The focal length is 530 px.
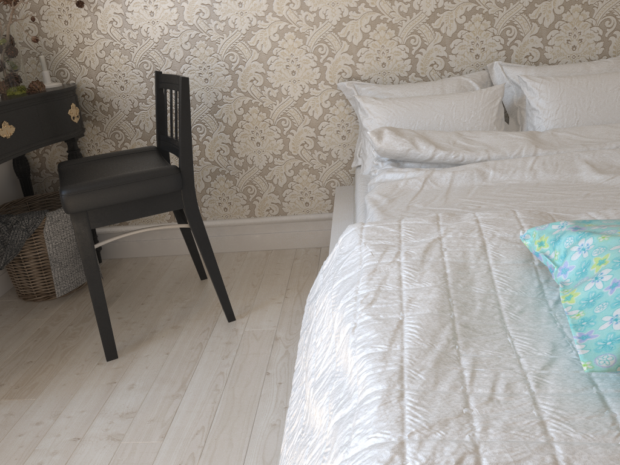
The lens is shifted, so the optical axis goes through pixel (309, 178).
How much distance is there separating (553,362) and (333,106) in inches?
63.9

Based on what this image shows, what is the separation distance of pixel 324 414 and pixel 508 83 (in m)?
1.63

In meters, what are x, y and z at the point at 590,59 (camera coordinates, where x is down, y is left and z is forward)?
(-0.47, -1.10, 2.11)

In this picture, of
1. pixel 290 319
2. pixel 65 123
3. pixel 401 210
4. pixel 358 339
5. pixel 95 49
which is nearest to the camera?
pixel 358 339

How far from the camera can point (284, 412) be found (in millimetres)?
1415

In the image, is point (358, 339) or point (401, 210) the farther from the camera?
point (401, 210)

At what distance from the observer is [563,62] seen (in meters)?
2.12

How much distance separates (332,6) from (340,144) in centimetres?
56

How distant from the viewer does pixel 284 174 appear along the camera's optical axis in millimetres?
2345

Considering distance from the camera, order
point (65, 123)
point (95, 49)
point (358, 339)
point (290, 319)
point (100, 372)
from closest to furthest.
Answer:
point (358, 339) < point (100, 372) < point (290, 319) < point (65, 123) < point (95, 49)

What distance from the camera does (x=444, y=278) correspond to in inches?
36.9

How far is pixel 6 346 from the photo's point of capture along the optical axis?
186cm

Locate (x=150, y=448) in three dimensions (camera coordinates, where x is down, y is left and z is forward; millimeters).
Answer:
(674, 399, 1336)

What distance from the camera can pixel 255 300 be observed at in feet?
6.59

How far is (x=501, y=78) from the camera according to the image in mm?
2088

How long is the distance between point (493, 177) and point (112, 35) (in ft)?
5.33

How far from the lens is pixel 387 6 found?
2109mm

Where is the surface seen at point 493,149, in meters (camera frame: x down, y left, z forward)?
(-0.09, -0.58, 1.69)

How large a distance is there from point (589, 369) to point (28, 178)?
238 cm

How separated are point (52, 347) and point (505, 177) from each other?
1584 mm

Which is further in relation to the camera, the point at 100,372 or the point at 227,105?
the point at 227,105

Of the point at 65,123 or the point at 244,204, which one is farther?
the point at 244,204

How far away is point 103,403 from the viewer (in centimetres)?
152
